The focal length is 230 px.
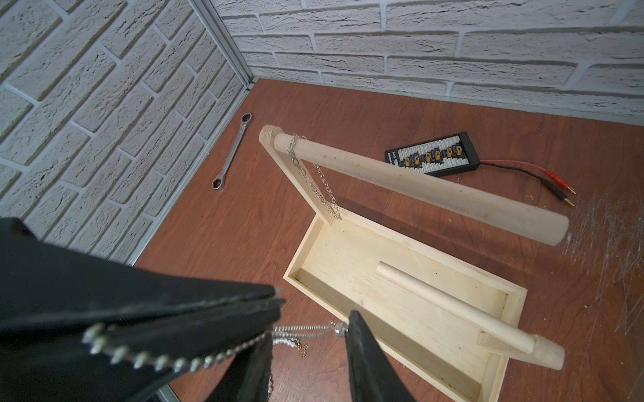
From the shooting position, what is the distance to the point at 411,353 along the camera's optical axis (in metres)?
0.32

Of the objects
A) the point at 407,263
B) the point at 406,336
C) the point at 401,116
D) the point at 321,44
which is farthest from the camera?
the point at 321,44

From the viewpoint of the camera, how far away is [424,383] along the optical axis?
30.3 centimetres

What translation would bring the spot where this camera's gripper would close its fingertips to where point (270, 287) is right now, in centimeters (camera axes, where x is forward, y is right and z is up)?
(-2.2, -1.4, 2.3)

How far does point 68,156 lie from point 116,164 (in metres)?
0.08

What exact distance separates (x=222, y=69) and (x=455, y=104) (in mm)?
633

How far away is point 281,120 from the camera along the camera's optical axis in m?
0.59

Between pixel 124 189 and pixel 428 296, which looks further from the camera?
pixel 124 189

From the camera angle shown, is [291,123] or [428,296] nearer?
[428,296]

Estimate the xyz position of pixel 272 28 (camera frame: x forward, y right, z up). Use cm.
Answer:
(56.4, -9.4, 39.4)

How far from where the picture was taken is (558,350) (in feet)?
0.56

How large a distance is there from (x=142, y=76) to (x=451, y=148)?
0.68m

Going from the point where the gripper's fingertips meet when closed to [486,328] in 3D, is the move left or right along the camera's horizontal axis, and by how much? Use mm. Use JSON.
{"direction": "right", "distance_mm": 151}

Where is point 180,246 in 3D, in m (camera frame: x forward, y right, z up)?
(0.531, -0.305, -0.108)

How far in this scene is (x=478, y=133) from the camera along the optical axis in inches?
16.12

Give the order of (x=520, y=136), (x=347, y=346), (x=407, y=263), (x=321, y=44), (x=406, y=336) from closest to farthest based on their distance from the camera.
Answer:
(x=347, y=346) → (x=406, y=336) → (x=407, y=263) → (x=520, y=136) → (x=321, y=44)

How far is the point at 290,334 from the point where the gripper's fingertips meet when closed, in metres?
0.32

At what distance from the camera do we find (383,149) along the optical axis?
0.46 meters

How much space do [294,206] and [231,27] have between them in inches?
20.31

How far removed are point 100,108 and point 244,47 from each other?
0.39 m

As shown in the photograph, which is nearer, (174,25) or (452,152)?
(452,152)

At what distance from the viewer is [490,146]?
1.299ft

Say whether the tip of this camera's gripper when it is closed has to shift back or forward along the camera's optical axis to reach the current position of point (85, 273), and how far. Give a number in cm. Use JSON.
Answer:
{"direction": "back", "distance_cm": 5.1}

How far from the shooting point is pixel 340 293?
1.242ft

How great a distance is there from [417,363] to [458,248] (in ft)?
0.55

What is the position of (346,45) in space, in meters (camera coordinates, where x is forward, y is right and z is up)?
(0.496, 0.080, 0.310)

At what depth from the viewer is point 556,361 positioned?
0.554 feet
